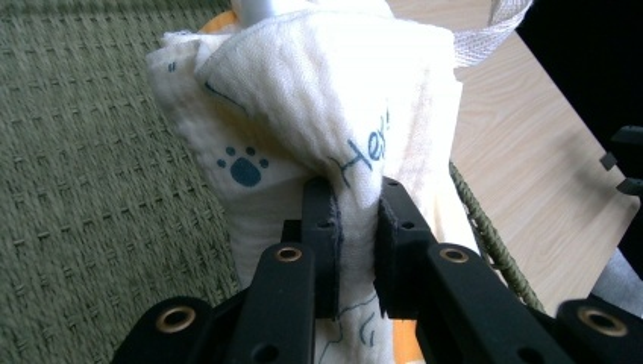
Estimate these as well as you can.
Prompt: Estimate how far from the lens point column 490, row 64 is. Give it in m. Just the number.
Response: 0.503

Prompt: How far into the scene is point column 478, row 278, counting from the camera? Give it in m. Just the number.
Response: 0.064

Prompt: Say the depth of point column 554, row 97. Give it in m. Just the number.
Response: 0.546

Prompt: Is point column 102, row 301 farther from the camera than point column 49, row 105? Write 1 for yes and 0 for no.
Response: 0

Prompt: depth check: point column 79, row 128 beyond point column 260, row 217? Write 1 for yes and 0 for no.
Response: 1

